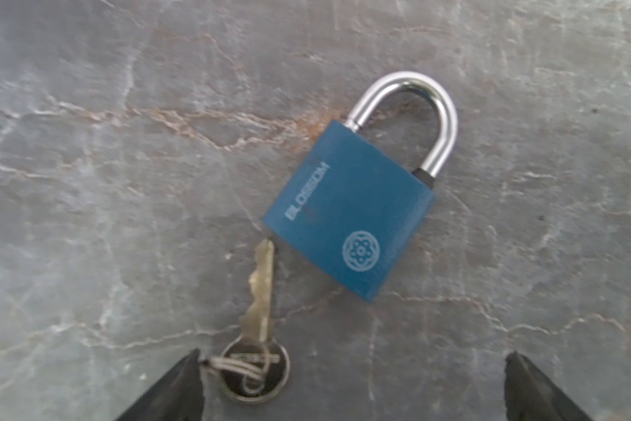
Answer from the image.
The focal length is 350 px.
Would you say the small silver key at 255,349 sits to the left of the claw? Format: JSON
Answer: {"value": true}
From the gripper's fingertips, is the padlock at 349,210 at most 17 millimeters away in a straight line? Format: JSON
Answer: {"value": false}
In this photo, which way must the padlock at 349,210 travel vertically to reach the small silver key at 255,349: up or down? Format: JSON
Answer: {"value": "down"}
